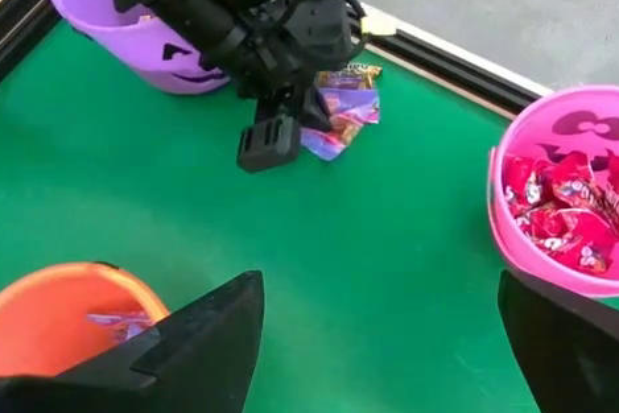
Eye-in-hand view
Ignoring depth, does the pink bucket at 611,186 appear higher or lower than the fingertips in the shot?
Higher.

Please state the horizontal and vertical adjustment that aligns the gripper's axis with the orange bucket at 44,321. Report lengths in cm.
24.0 centimetres left; 13.2 centimetres down.

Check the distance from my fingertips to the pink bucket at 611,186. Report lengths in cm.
32.2 centimetres.

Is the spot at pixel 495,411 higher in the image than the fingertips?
No.

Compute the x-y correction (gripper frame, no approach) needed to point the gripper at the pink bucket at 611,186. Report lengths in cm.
20.6 centimetres right; 4.6 centimetres down.

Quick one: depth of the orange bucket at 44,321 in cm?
32.2 centimetres.

